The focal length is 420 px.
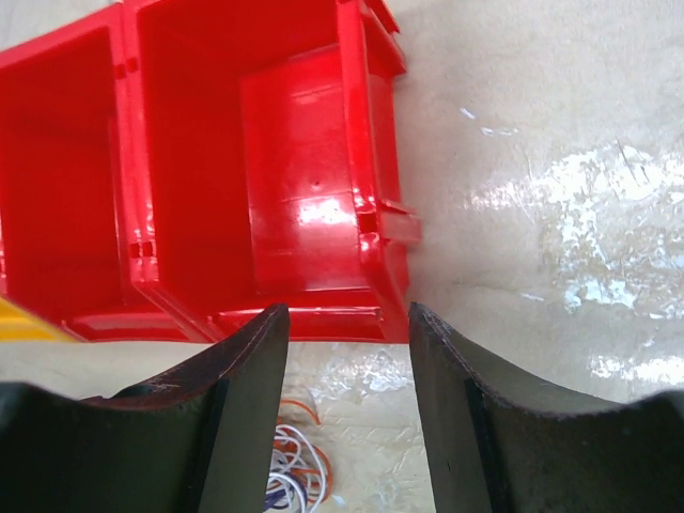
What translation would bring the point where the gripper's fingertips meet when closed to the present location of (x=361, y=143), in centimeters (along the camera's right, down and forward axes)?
(0.6, -6.2, 0.7)

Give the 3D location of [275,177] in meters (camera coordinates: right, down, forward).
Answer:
(-0.047, -0.053, 0.261)

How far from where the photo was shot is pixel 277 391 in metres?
0.129

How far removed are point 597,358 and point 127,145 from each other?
24.9 centimetres

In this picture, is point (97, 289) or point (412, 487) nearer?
point (412, 487)

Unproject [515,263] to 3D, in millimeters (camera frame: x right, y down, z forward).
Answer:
(84, 0, 213)

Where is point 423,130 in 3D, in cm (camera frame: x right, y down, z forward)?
(4.0, -7.2, 22.8)

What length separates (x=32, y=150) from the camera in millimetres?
249

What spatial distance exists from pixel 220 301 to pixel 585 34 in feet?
0.746

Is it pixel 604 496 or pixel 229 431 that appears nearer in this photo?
pixel 604 496

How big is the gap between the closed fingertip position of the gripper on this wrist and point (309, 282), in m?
0.108

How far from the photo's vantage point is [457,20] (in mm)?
219

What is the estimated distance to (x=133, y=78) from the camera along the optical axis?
0.655ft

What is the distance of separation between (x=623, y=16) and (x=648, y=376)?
16.6 cm

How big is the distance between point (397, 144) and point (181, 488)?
0.204 metres

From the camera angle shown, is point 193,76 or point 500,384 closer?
point 500,384

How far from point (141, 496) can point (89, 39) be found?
24.7 centimetres

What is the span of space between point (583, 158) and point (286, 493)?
238 millimetres

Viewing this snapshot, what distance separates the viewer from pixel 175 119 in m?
0.216

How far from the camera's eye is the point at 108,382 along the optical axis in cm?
33.0

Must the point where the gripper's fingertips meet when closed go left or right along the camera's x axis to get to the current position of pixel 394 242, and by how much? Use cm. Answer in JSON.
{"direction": "right", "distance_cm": 2.0}

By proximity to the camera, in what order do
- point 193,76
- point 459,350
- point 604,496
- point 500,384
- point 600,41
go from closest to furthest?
1. point 604,496
2. point 500,384
3. point 459,350
4. point 600,41
5. point 193,76

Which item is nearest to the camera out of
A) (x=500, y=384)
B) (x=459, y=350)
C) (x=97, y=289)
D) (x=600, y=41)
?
(x=500, y=384)

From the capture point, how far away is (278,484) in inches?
9.51

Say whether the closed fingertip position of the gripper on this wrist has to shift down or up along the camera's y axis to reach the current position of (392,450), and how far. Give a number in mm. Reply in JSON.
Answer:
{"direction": "down", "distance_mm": 90}

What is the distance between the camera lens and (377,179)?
6.24 inches

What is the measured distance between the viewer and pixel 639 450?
0.035m
